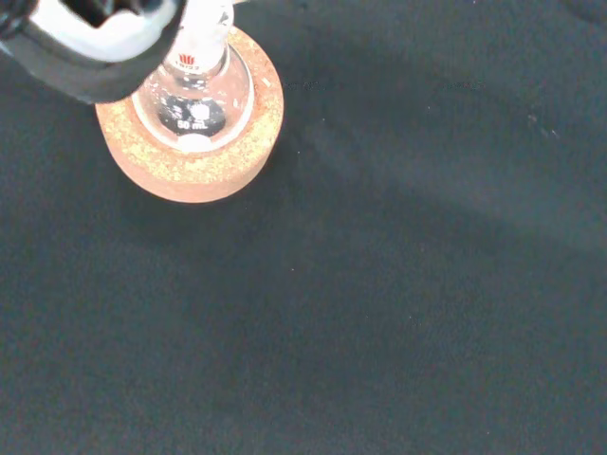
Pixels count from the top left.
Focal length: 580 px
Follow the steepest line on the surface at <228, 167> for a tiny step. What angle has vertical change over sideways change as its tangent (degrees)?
Approx. 8°.
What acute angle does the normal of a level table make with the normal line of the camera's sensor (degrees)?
Approx. 17°.
